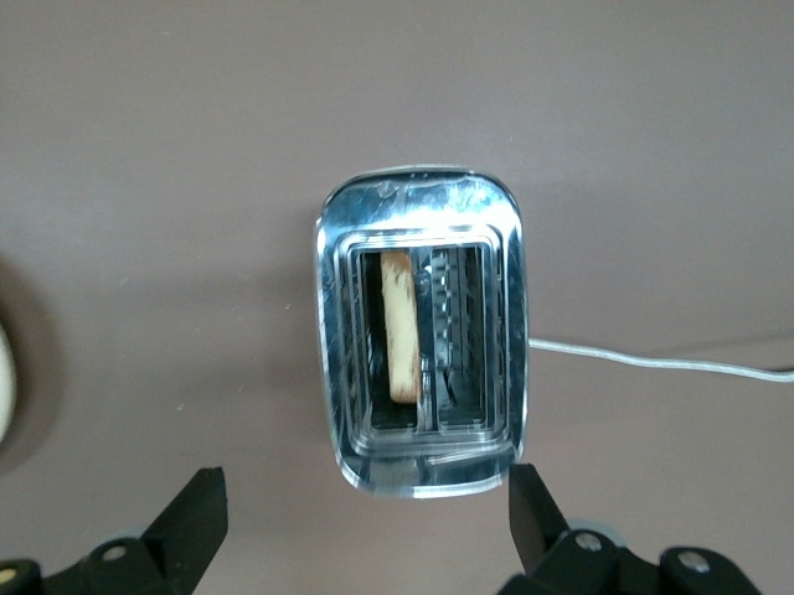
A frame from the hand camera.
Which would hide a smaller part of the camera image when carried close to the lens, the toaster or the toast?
the toast
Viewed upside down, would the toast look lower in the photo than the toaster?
yes
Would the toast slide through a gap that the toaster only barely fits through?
yes
